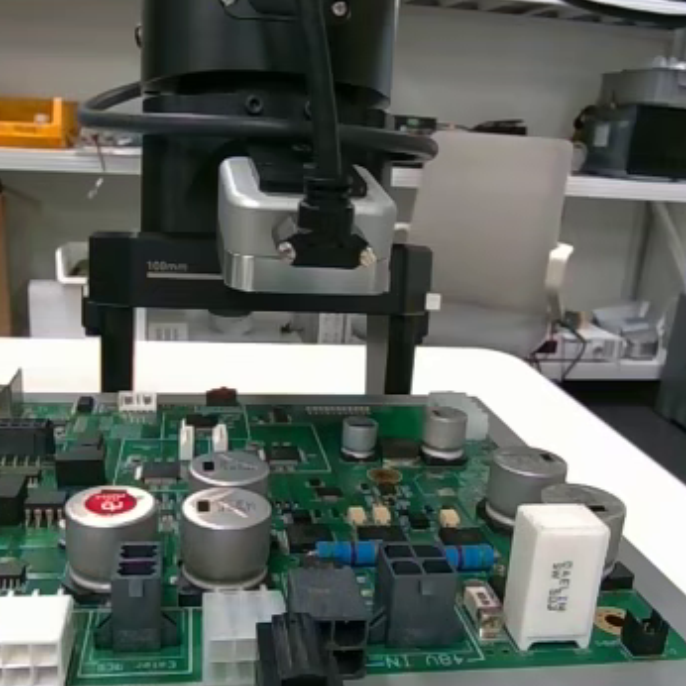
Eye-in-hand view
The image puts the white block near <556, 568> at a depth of 142 millimeters.
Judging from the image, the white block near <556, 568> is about 26 millimeters long.
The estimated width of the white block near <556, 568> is 17 millimeters.
